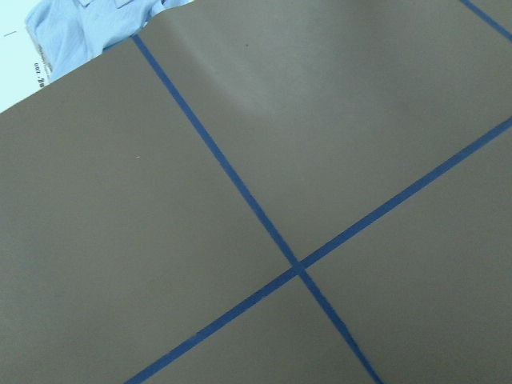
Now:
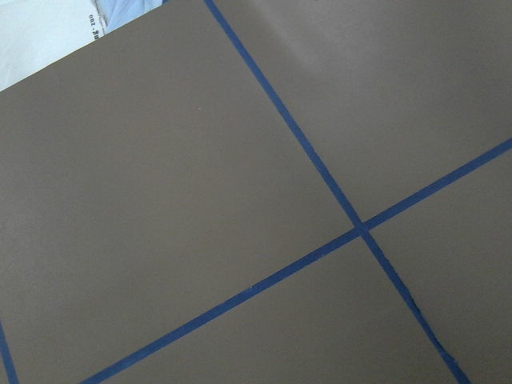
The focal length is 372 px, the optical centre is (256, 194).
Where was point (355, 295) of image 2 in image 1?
[295, 334]
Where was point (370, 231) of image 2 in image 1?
[307, 270]
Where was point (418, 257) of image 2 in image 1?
[353, 292]
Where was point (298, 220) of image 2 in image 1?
[238, 263]
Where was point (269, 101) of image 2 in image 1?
[206, 146]
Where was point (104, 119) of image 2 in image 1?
[45, 173]
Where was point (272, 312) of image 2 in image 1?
[216, 358]
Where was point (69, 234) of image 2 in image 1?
[12, 293]
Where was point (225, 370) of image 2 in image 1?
out of view
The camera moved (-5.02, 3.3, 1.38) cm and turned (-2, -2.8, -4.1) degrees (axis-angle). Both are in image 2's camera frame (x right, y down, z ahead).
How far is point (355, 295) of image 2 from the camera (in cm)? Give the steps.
Same point in image 1: (295, 334)
Lens distortion: small
Corrected for the turn = (295, 334) rotated by (2, 2.8, 4.1) degrees = (303, 323)
Parallax in x = 303 - 355 = -52 px
Pixels from centre = 303 - 256 = 47 px
Depth = (focal length × move right - pixels from centre × move ahead) / parallax = (372 × (-5.02) - 47 × 1.38) / (-52) = (-1867.44 - 64.86) / (-52) = -1932.3 / (-52) = 37.2 cm
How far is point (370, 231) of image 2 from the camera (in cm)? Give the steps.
Same point in image 1: (307, 270)
Lens distortion: small
Corrected for the turn = (307, 270) rotated by (2, 2.8, 4.1) degrees = (320, 261)
Parallax in x = 320 - 370 = -50 px
Pixels from centre = 320 - 256 = 64 px
Depth = (focal length × move right - pixels from centre × move ahead) / parallax = (372 × (-5.02) - 64 × 1.38) / (-50) = (-1867.44 - 88.32) / (-50) = -1955.76 / (-50) = 39.1 cm
